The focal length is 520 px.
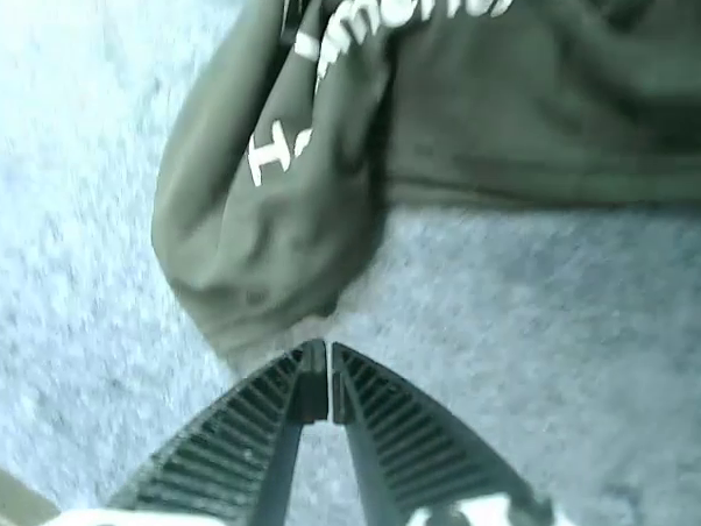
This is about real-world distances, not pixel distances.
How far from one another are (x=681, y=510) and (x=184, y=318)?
0.709 ft

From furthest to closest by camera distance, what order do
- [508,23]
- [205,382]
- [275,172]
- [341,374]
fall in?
[205,382] > [275,172] > [508,23] > [341,374]

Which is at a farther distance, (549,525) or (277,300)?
(277,300)

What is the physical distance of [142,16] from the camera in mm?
247

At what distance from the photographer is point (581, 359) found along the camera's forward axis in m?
0.197

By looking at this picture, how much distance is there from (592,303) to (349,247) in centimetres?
9.3

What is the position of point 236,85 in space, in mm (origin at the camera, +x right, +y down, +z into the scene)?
(-44, -69, 205)

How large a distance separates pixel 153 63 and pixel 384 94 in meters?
0.121

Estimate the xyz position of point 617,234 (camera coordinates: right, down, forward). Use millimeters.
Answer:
(98, -10, 192)

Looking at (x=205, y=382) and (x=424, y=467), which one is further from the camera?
(x=205, y=382)

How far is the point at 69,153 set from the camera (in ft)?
0.857

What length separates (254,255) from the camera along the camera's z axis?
0.665 feet

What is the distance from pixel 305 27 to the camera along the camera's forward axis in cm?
19.2

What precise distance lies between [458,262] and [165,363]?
14.5 centimetres

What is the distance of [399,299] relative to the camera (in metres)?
0.217

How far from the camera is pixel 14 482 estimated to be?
0.280 m

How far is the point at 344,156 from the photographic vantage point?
18.4 centimetres

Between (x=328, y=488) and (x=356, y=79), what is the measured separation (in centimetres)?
16.9

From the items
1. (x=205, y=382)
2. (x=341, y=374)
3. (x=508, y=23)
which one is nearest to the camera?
(x=341, y=374)

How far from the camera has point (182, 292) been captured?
22.4 cm

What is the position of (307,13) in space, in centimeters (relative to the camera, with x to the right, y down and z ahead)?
(-1.5, -9.1, 19.3)

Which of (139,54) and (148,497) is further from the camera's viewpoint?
(139,54)

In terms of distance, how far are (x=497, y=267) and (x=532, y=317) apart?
2.3 cm
